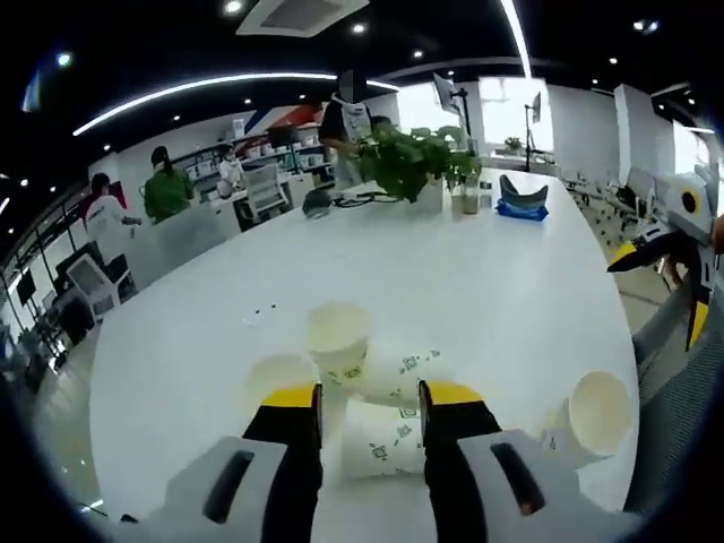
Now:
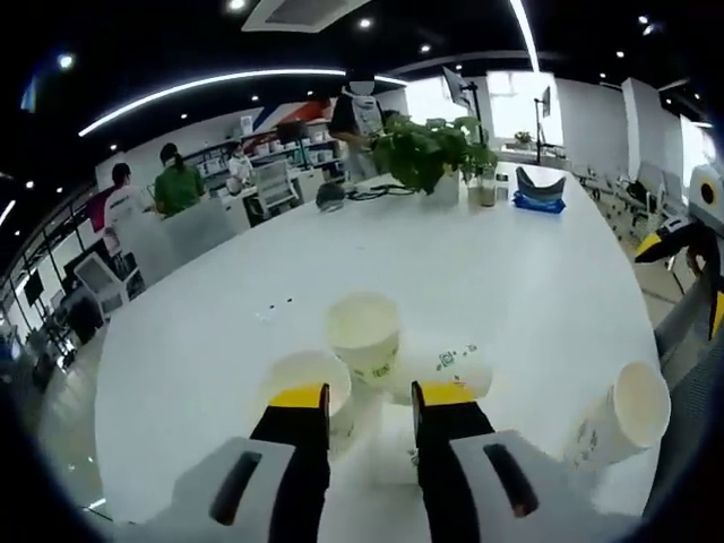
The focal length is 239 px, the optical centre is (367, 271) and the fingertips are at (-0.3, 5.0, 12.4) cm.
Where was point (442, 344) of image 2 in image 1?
[407, 349]
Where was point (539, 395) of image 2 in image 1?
[504, 400]
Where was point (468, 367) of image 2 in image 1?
[430, 371]
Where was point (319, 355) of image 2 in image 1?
[296, 358]
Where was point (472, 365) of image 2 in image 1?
[434, 370]
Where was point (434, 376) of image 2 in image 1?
[400, 378]
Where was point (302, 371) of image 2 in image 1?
[280, 371]
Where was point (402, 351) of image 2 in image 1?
[370, 355]
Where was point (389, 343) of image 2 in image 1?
[359, 347]
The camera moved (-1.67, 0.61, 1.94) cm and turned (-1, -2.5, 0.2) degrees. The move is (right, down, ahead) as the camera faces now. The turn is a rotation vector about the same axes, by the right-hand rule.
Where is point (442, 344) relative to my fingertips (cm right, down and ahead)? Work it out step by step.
Match in image 1: (407, 349)
Lens distortion: too large to triangulate
Estimated depth ≈ 19.2 cm
Right of the camera ≈ 6.5 cm
Down from the camera ≈ 6.3 cm
From the fingertips = (right, down, depth) − fingertips = (6.5, 6.3, 19.2) − (-0.3, 5.0, 12.4) = (6.8, 1.3, 6.8) cm
Is that point where the fingertips would close? no
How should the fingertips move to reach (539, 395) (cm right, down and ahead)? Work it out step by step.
Match in image 1: (504, 400)
Lens distortion: too large to triangulate
Estimated depth ≈ 17.3 cm
Right of the camera ≈ 17.7 cm
Down from the camera ≈ 12.8 cm
From the fingertips = (right, down, depth) − fingertips = (17.7, 12.8, 17.3) − (-0.3, 5.0, 12.4) = (18.0, 7.8, 4.9) cm
Is that point where the fingertips would close? no
